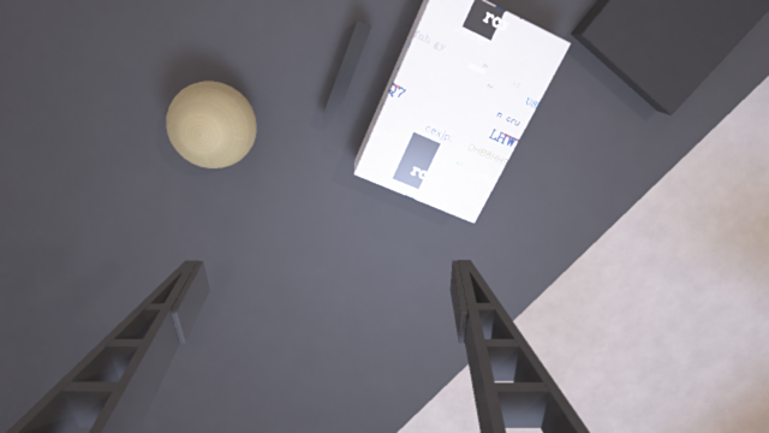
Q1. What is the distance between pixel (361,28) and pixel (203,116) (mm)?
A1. 133

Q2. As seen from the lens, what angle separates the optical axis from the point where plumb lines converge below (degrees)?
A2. 22

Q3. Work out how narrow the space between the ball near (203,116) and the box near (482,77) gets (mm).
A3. 83

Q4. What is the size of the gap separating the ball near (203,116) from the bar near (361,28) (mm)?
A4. 51

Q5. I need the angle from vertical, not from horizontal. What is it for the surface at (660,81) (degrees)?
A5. 90

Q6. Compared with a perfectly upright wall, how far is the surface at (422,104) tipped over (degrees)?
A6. 90

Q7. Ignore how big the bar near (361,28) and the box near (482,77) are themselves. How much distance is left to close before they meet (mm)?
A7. 28

